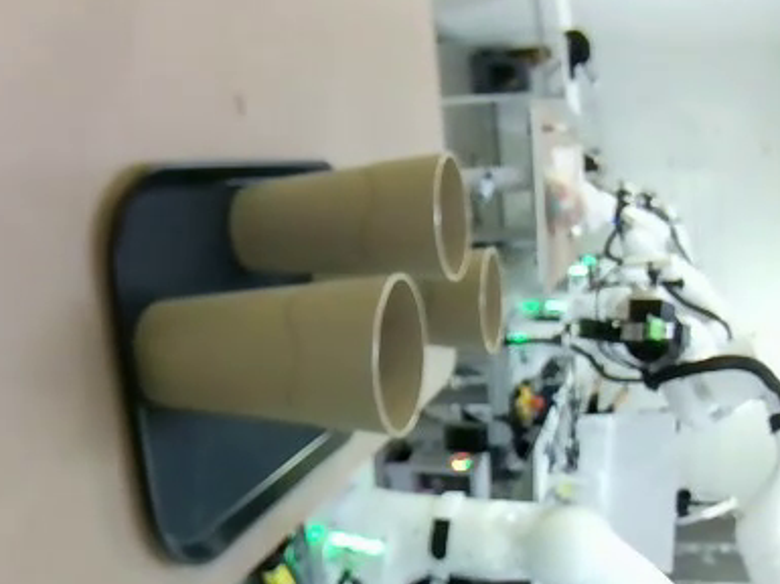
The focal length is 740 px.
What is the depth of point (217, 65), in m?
0.505
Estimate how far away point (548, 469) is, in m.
2.417
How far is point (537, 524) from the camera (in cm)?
91.8
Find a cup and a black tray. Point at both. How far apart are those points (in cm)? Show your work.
Cup: at (385, 217), depth ≈ 46.3 cm
Black tray: at (215, 471), depth ≈ 52.2 cm
Difference across the image ≈ 20.3 cm
Depth difference = 52.2 - 46.3 = 5.9 cm
Straight-line distance = √(difference across the image² + depth difference²) = √(20.3² + 5.9²) = 21.1 cm
